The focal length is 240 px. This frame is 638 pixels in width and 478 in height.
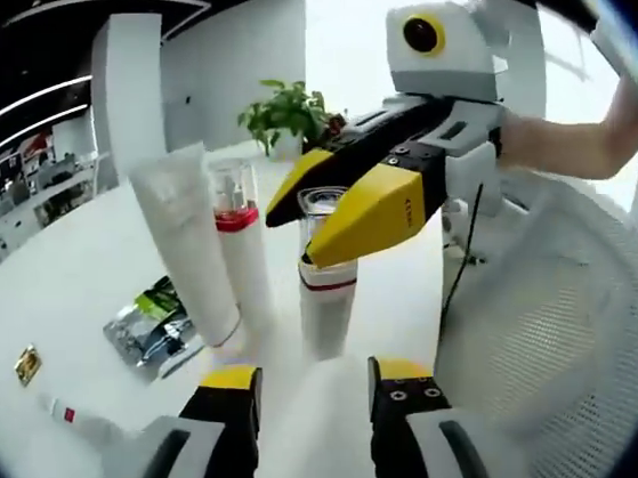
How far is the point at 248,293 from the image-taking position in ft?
0.665

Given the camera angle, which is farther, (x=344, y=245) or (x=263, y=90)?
(x=263, y=90)

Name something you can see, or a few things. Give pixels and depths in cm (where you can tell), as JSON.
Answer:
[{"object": "white bottle", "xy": [326, 306], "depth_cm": 11.8}, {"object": "white table", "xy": [75, 283]}, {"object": "foil sachet", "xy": [150, 329], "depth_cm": 20.9}, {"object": "white tube", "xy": [190, 243], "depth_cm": 13.6}]

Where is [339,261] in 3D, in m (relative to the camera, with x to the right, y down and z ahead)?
(0.007, 0.008, 0.087)

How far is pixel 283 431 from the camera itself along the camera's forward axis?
14.3 centimetres

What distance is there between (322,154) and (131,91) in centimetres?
298.7

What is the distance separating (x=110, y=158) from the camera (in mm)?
1770

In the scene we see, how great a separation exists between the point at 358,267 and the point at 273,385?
0.200 meters

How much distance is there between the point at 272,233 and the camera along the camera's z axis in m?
0.413

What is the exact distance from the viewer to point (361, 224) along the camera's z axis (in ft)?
0.266

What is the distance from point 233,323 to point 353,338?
0.119 meters

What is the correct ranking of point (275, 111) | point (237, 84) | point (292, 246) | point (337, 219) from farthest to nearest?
point (237, 84) > point (275, 111) > point (292, 246) > point (337, 219)

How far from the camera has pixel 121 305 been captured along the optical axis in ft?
0.783

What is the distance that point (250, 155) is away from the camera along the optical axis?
103.8 centimetres

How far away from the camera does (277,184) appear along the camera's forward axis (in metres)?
0.650

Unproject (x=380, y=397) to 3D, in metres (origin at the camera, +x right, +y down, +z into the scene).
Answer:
(0.023, 0.057, 0.072)

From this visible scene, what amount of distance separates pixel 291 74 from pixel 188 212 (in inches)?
101.76

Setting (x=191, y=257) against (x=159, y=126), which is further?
(x=159, y=126)
